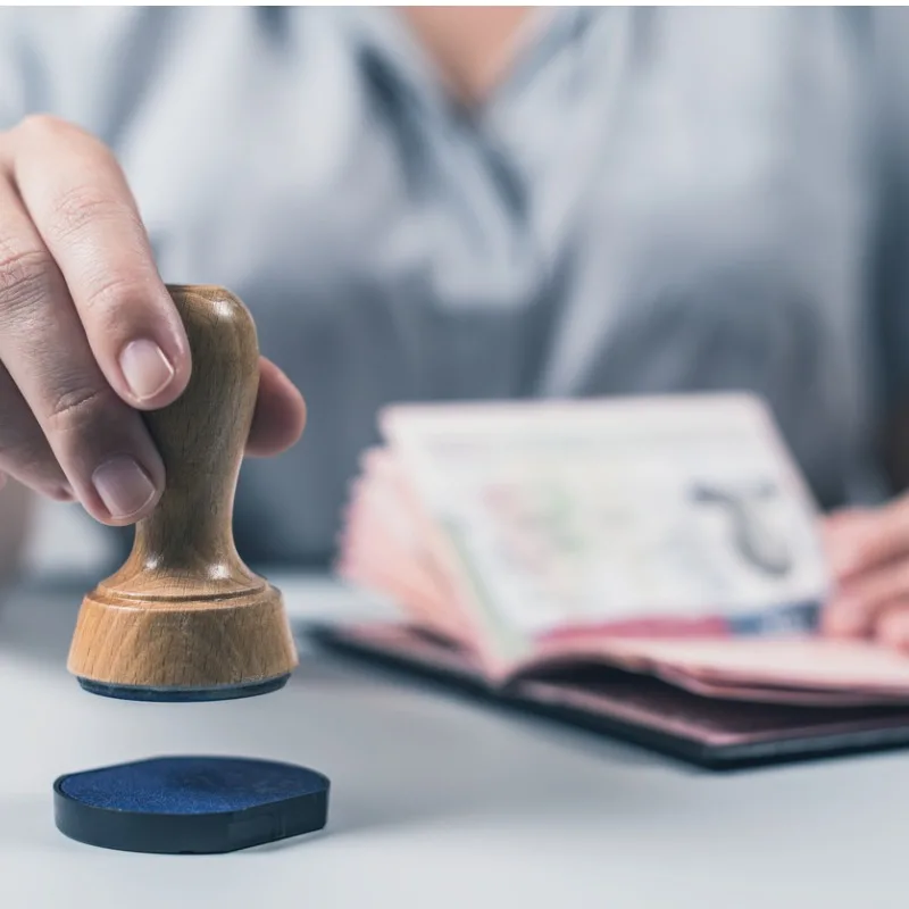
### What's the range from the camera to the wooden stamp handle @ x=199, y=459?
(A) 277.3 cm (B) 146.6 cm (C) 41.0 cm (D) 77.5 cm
(C)

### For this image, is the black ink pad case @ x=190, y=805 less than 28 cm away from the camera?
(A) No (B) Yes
(A)

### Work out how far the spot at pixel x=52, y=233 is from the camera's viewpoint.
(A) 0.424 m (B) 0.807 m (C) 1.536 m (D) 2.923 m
(A)

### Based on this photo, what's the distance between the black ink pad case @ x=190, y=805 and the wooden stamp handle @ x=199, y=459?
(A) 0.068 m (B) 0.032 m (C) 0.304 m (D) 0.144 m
(A)

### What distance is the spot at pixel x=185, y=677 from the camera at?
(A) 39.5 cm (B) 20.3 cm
(A)

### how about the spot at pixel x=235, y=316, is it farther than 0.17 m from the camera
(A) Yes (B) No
(A)

